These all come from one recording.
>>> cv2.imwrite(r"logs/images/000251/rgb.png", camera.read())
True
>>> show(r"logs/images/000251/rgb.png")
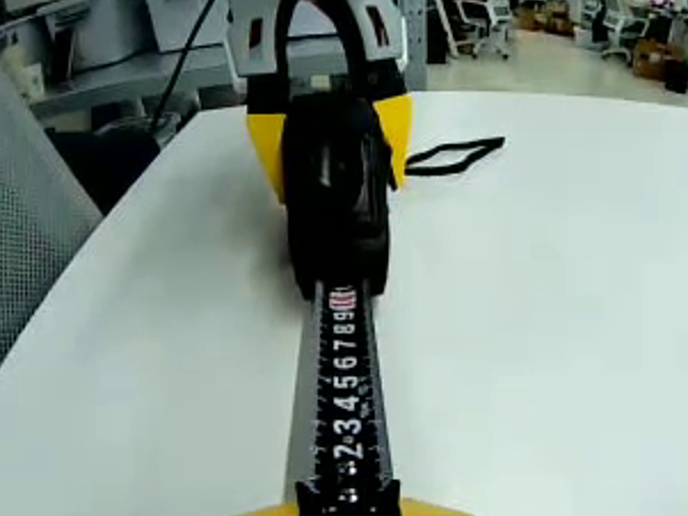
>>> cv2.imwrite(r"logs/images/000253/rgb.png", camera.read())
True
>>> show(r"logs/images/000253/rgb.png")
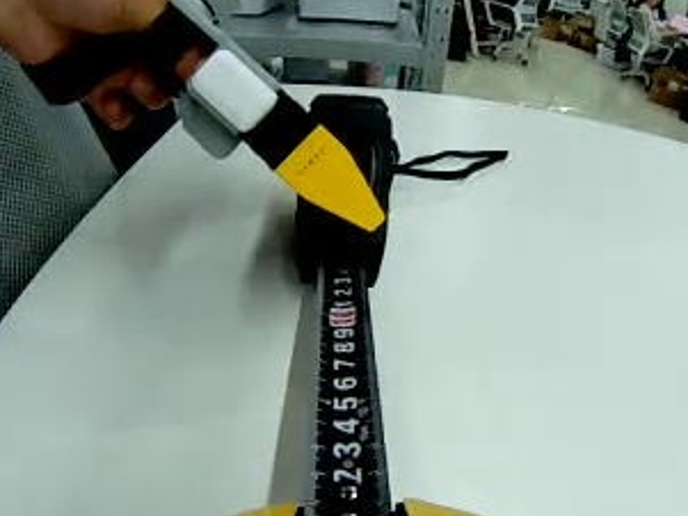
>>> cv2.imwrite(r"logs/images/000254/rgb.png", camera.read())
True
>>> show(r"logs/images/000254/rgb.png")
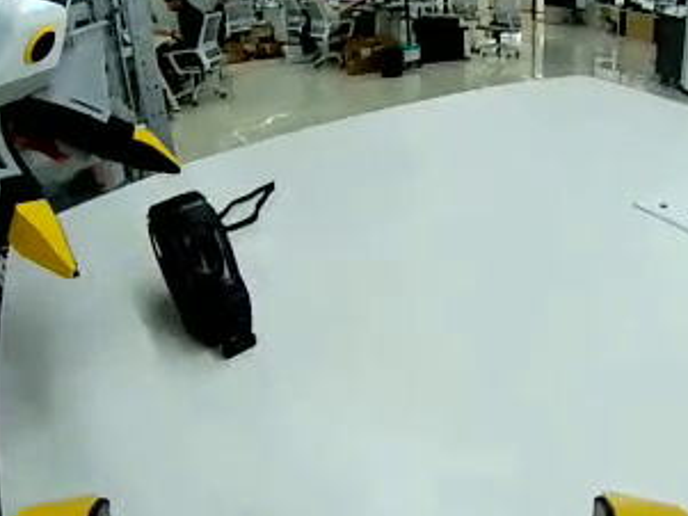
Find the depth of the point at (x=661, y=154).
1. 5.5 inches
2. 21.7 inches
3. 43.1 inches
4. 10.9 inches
2. 21.7 inches
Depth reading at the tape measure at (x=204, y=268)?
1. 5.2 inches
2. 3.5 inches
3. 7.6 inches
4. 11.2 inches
4. 11.2 inches
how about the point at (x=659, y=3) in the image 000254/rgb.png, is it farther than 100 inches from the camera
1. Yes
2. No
1. Yes
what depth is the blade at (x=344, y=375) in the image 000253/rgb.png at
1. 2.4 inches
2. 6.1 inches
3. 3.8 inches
2. 6.1 inches
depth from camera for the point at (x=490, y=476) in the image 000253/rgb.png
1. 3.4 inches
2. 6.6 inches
2. 6.6 inches
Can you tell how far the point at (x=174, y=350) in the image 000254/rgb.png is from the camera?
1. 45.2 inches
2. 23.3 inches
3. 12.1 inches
3. 12.1 inches
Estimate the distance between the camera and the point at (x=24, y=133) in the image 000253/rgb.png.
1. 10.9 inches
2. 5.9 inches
1. 10.9 inches
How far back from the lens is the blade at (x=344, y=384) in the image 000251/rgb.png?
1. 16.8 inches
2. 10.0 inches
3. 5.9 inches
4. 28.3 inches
3. 5.9 inches
